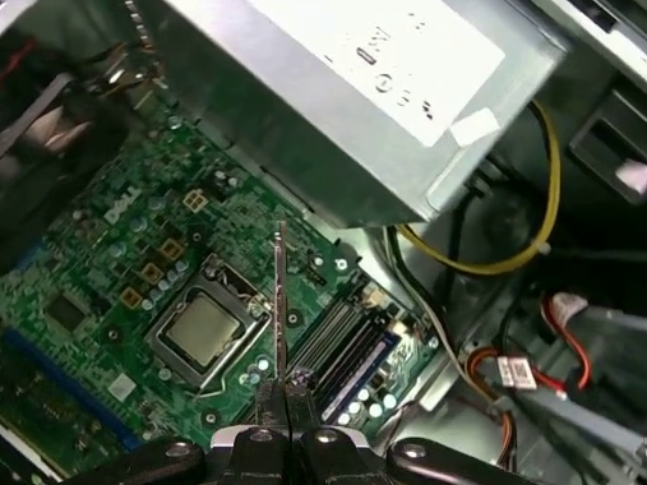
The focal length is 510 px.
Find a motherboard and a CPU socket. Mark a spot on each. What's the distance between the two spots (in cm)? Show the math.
Motherboard: pixel (124, 336), depth ~ 29.7 cm
CPU socket: pixel (204, 329), depth ~ 29.3 cm
Difference across the image ~ 4.8 cm
Depth difference = 29.7 - 29.3 = 0.4 cm
Distance = sqrt(difference across the image**2 + depth difference**2) = sqrt(4.8**2 + 0.4**2) = 4.8 cm
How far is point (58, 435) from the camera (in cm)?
23.9
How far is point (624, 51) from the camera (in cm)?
16.2
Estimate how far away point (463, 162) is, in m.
0.167
